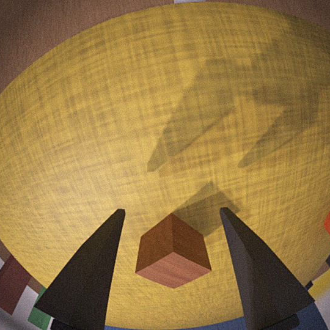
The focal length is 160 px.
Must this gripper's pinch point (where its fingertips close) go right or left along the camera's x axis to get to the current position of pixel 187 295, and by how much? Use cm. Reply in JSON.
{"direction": "right", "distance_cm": 3.2}

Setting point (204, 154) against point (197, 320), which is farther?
point (197, 320)

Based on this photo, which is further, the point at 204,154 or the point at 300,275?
the point at 300,275

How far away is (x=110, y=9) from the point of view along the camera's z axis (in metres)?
0.53

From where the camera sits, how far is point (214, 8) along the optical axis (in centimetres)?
7.5

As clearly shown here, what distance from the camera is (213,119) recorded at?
0.11 metres

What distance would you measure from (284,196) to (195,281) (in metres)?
0.17

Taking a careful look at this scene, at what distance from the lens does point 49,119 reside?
4.28 inches

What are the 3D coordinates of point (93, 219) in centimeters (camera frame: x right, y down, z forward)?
(-7.4, 5.5, 14.4)

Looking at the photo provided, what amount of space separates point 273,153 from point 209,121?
0.07 meters

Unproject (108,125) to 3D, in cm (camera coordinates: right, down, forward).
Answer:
(-4.3, -3.0, 11.1)

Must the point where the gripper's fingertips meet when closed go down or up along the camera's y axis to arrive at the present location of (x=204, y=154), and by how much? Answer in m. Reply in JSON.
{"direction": "up", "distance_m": 0.040}

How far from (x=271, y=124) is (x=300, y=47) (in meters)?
0.09

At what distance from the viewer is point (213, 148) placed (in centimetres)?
11.7

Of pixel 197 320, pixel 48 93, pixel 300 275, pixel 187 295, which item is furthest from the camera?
pixel 197 320

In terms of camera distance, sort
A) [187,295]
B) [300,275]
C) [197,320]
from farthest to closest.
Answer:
[197,320] > [300,275] > [187,295]

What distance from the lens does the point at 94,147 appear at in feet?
0.39

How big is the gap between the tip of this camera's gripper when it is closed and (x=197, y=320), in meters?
0.48

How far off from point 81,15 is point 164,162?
1093 millimetres

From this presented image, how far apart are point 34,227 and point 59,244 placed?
45 millimetres

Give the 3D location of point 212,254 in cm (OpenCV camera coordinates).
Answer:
(5.6, 11.0, 16.2)

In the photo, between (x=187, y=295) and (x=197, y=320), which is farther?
(x=197, y=320)

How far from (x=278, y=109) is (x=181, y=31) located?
0.332ft

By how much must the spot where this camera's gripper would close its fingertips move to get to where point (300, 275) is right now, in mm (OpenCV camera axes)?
(363, 278, 129)

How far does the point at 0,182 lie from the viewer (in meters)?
0.14

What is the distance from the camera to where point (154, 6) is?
52.7 cm

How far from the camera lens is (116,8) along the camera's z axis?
52.7 cm
